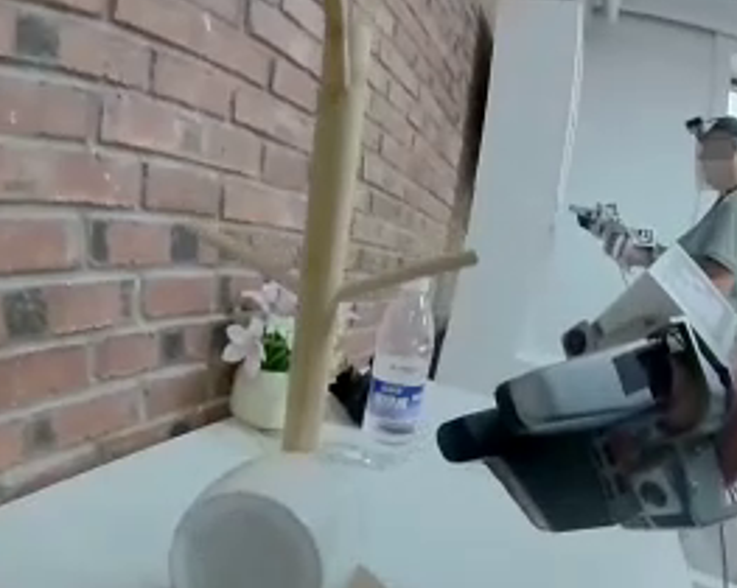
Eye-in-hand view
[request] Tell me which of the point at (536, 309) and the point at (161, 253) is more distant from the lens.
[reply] The point at (536, 309)
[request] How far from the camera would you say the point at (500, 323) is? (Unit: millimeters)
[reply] Roughly 1438 millimetres
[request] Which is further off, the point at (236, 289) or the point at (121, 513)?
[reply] The point at (236, 289)
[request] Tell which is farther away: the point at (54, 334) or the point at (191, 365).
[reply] The point at (191, 365)
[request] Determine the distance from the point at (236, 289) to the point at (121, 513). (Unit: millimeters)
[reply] Roughly 338 millimetres
